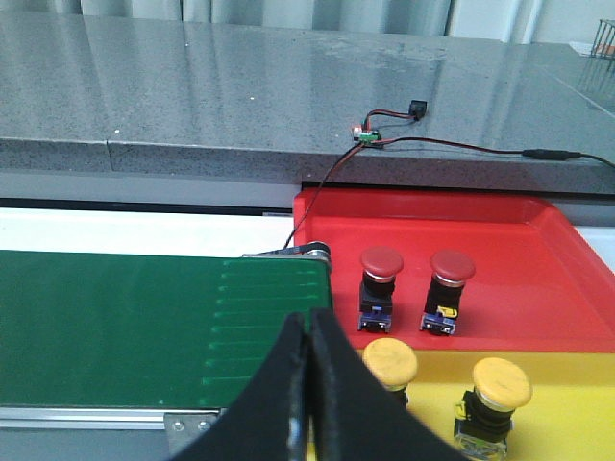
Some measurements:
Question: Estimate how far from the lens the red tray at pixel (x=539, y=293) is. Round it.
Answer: 0.51 m.

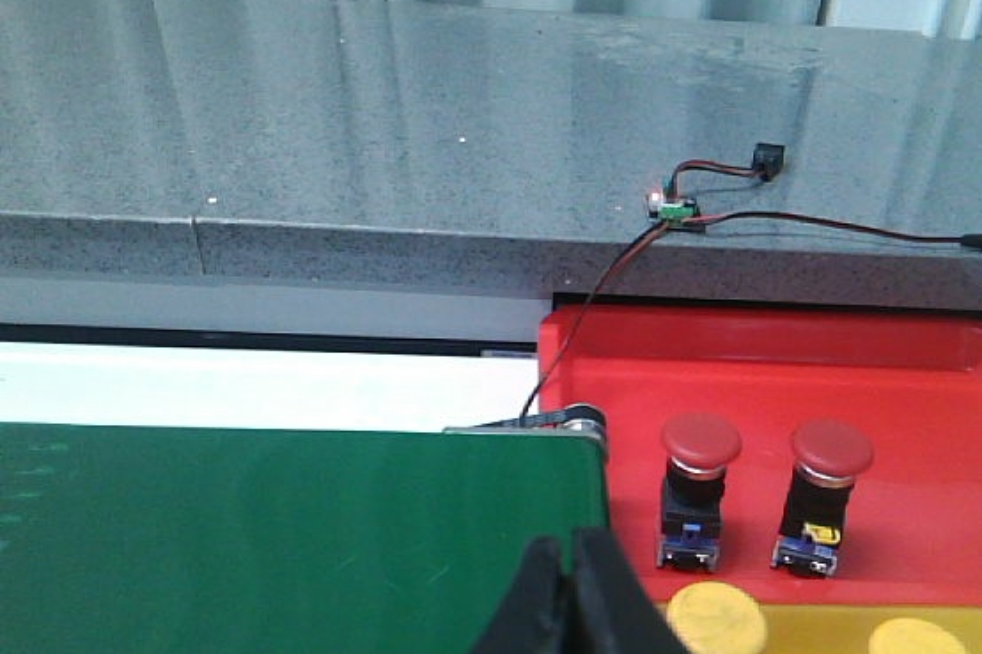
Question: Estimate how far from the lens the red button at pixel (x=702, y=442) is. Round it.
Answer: 0.41 m.

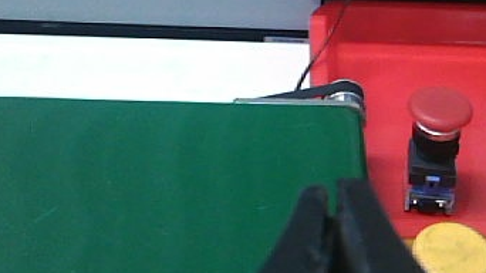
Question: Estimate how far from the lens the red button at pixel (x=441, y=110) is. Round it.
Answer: 0.41 m.

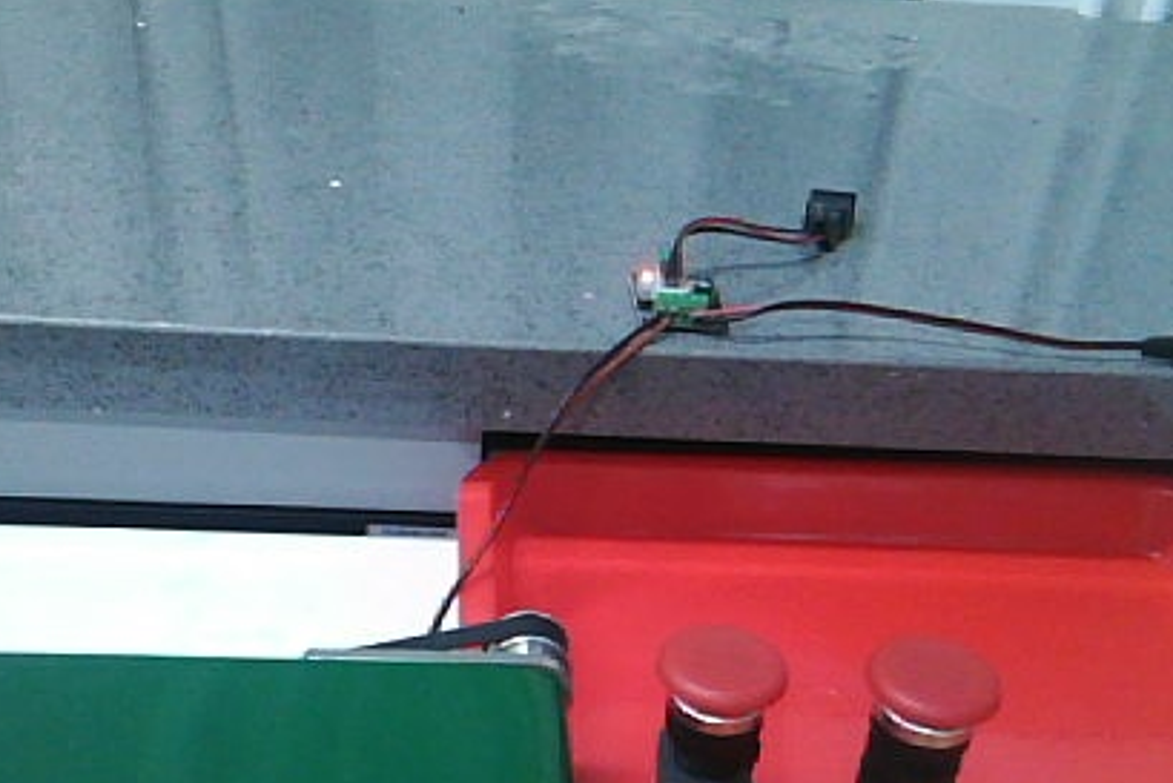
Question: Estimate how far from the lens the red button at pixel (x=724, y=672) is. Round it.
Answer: 0.41 m.

